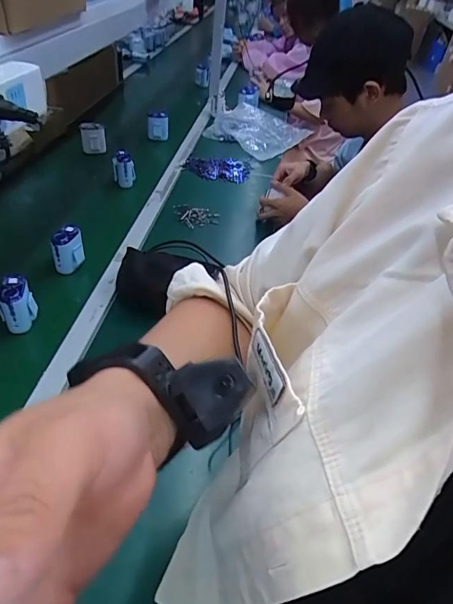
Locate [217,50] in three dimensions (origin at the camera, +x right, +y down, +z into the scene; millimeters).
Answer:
(-38, -1038, 1709)

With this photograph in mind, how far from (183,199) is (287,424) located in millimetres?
996

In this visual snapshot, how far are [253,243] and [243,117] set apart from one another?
67.1 centimetres

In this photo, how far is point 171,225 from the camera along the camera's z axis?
105.4 cm

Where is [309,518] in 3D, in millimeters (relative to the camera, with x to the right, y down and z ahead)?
(33, 86, 167)

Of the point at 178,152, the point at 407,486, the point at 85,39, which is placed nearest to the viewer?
the point at 407,486

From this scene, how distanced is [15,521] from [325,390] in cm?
12.2

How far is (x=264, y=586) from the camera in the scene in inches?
7.19

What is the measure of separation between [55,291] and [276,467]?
79.5cm

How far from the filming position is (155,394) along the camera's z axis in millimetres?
204

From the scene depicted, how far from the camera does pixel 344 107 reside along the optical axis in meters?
0.83

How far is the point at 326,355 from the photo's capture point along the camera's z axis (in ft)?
0.65

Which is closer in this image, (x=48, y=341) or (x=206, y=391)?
(x=206, y=391)

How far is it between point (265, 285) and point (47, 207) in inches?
48.83

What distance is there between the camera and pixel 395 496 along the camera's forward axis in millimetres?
152

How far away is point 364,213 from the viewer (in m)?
0.22

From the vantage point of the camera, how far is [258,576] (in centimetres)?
18.8

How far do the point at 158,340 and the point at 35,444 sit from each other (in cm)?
16.5

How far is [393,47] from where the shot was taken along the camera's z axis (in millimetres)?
812

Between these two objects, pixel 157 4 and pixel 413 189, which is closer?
pixel 413 189

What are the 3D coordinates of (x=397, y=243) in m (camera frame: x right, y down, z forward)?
(0.083, -0.029, 0.202)

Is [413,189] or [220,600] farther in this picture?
[220,600]

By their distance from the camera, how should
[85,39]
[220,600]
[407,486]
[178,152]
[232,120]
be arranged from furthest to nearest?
[232,120], [178,152], [85,39], [220,600], [407,486]
